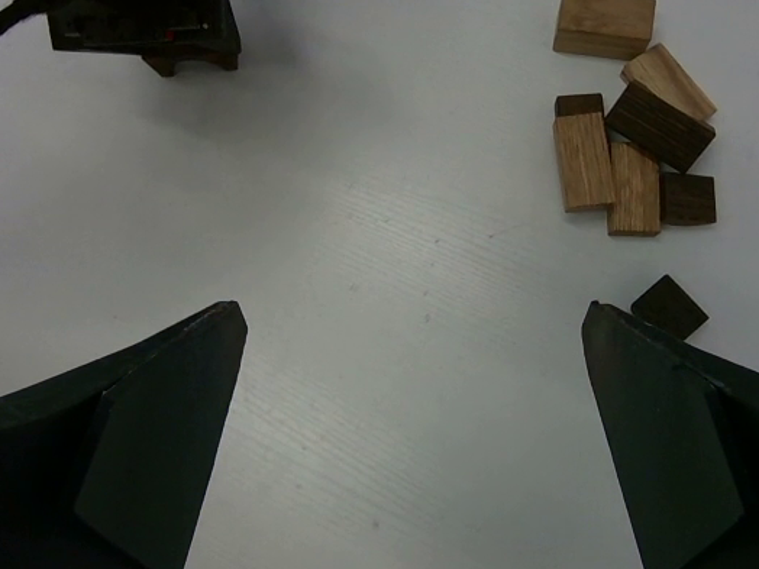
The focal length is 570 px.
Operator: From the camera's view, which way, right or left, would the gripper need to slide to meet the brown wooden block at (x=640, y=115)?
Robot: Right
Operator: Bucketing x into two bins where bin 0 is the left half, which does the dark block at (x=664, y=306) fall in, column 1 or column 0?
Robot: Column 1
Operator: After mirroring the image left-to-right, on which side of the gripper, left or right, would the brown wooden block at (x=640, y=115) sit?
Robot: Left
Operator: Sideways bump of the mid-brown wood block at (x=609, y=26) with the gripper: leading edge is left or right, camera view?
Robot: Right
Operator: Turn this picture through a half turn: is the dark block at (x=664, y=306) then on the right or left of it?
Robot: Left
